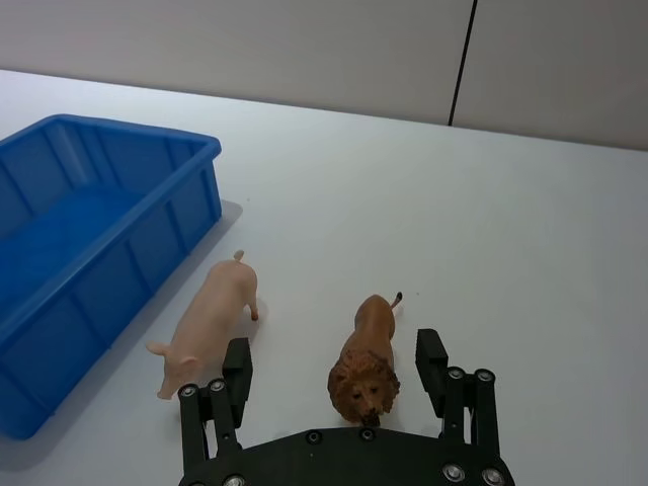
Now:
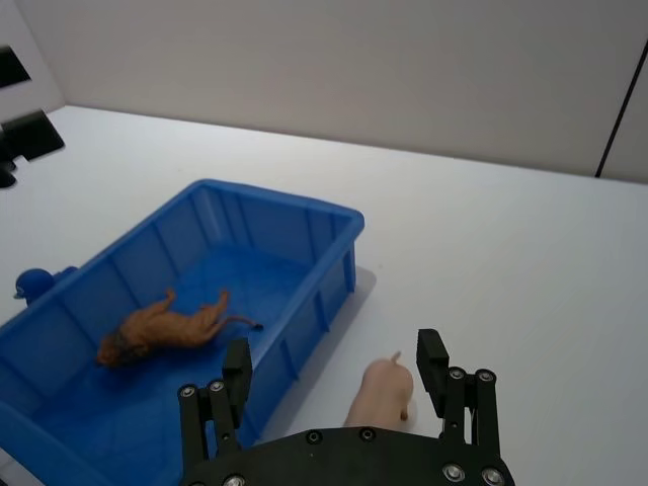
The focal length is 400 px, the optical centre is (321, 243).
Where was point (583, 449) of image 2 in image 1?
[406, 326]
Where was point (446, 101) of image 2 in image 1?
[316, 54]
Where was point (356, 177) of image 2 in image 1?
[235, 127]
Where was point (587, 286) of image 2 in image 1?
[428, 206]
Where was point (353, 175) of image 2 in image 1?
[232, 125]
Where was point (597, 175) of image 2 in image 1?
[450, 124]
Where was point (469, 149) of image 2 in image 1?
[342, 102]
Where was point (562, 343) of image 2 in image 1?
[401, 250]
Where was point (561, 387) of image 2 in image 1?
[395, 283]
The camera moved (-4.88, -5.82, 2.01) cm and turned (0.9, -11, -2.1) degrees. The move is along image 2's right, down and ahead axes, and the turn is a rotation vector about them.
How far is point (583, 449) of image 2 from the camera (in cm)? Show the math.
Same point in image 1: (406, 326)
Lens distortion: small
Corrected for the turn = (406, 326) rotated by (-0.9, 11, 2.1) degrees = (488, 343)
Parallax in y = 343 − 449 = -106 px
Pixels from centre = 343 − 243 = 100 px
Depth = (focal length × move down − pixels from centre × move ahead) / parallax = (400 × (-5.82) − 100 × 2.01) / (-106) = (-2328 − 201) / (-106) = -2529 / (-106) = 23.9 cm
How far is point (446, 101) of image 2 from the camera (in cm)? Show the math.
Same point in image 1: (316, 54)
Lens distortion: small
Corrected for the turn = (316, 54) rotated by (-0.9, 11, 2.1) degrees = (400, 60)
Parallax in x = 400 − 446 = -46 px
Pixels from centre = 400 − 321 = 79 px
Depth = (focal length × move right − pixels from centre × move ahead) / parallax = (400 × (-4.88) − 79 × 2.01) / (-46) = (-1952 − 158.79) / (-46) = -2110.79 / (-46) = 45.9 cm
